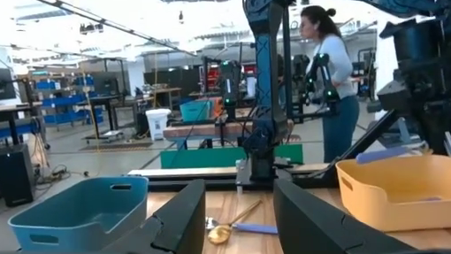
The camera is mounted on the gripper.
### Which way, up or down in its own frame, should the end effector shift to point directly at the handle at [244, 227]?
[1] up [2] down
[2] down

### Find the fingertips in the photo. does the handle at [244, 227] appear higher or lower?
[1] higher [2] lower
[2] lower

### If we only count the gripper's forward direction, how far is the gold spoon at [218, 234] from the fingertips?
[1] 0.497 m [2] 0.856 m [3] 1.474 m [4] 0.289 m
[4] 0.289 m

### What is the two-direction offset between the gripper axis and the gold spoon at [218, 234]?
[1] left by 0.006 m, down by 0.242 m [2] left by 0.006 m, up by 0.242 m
[1] left by 0.006 m, down by 0.242 m

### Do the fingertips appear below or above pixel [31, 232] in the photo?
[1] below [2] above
[2] above

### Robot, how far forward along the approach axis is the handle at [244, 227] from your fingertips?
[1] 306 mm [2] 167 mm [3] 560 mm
[1] 306 mm

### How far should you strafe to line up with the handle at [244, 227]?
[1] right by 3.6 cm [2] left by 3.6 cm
[1] right by 3.6 cm

